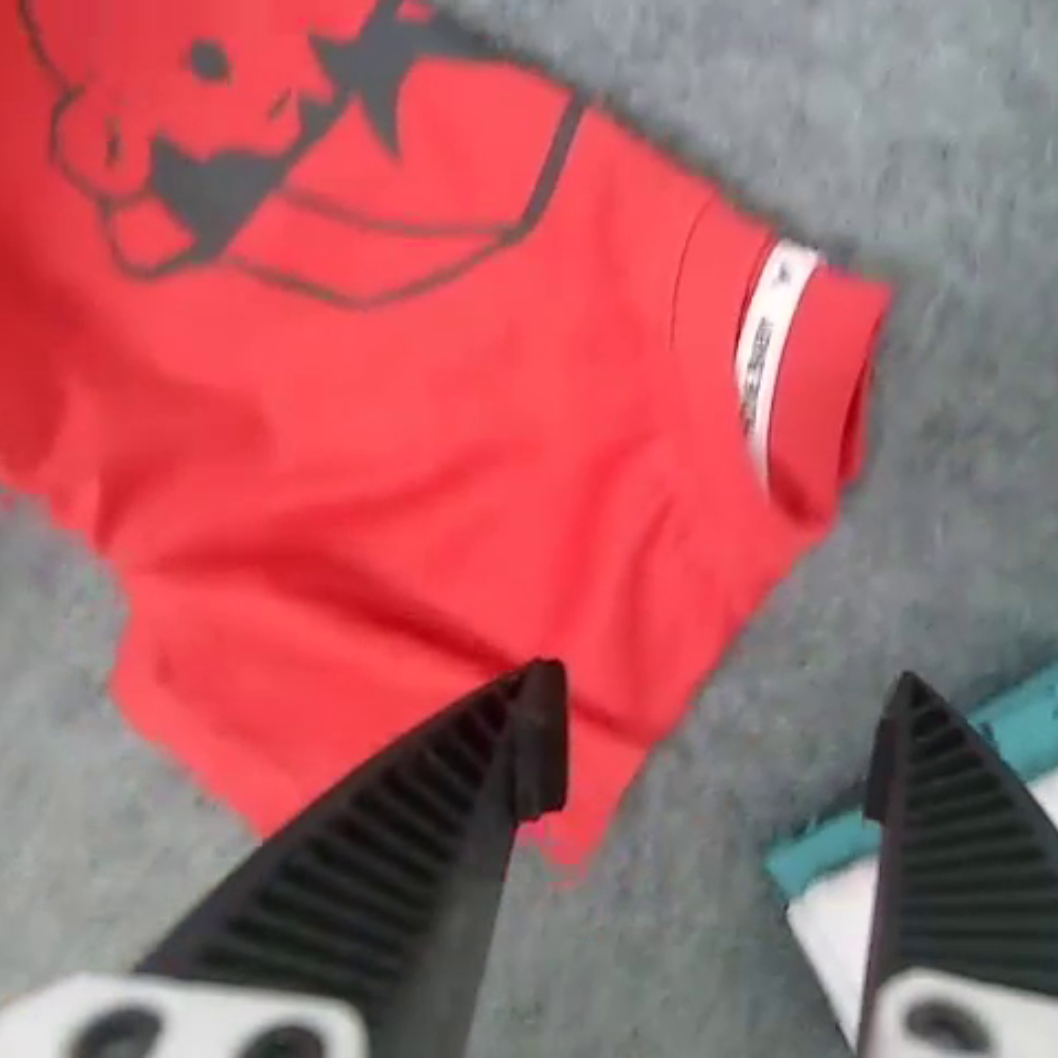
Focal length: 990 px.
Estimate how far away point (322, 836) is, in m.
0.10
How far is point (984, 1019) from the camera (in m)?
0.07
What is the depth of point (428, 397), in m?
0.25
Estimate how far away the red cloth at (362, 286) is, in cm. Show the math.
Real span: about 18.3 cm
Edges: (114, 679), (505, 60)
Span in the image = sqrt((505 - 114)^2 + (679 - 60)^2) = 732 px
Distance from the camera = focal length * real span / span in the image = 990 * 18.3 / 732 = 24.8 cm
